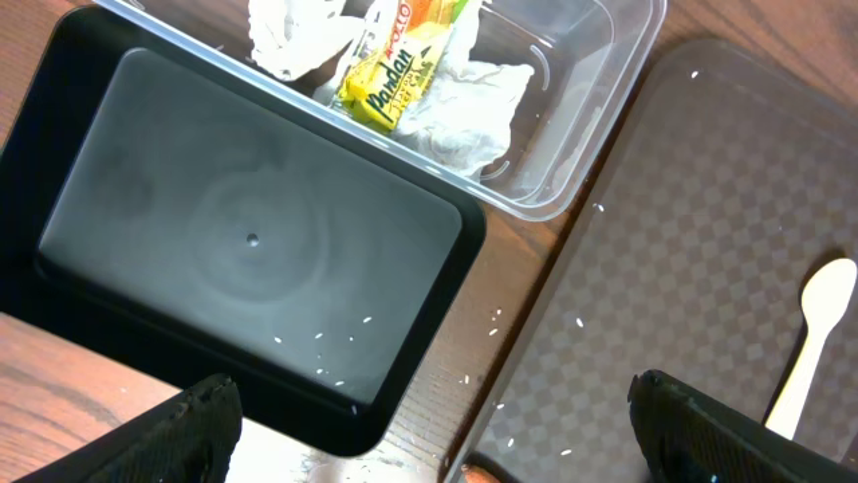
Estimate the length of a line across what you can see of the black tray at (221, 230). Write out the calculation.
Physical span ≈ 27.6 cm
Edges: (10, 139), (427, 348)
Span in the image = sqrt((427 - 10)^2 + (348 - 139)^2) = 466 px
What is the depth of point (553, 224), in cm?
31.3
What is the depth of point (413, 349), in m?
0.30
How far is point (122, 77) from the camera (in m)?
0.28
